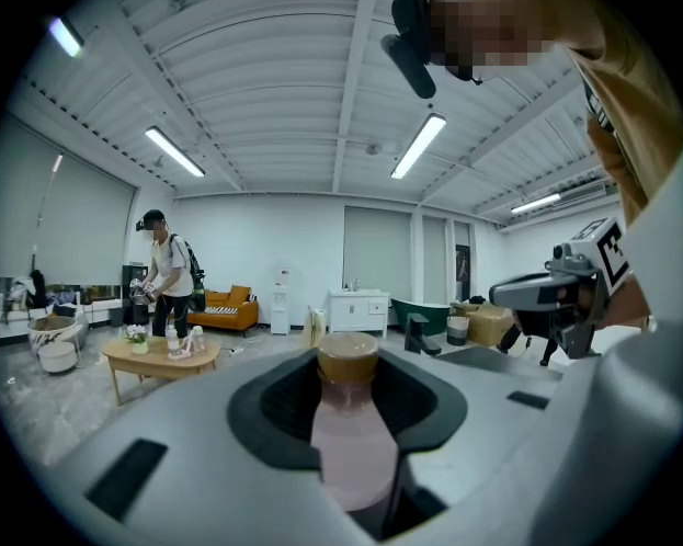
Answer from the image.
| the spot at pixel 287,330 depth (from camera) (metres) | 2.69 |
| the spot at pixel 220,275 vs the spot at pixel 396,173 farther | spot at pixel 220,275 |
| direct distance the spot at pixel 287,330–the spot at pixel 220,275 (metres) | 1.70 |
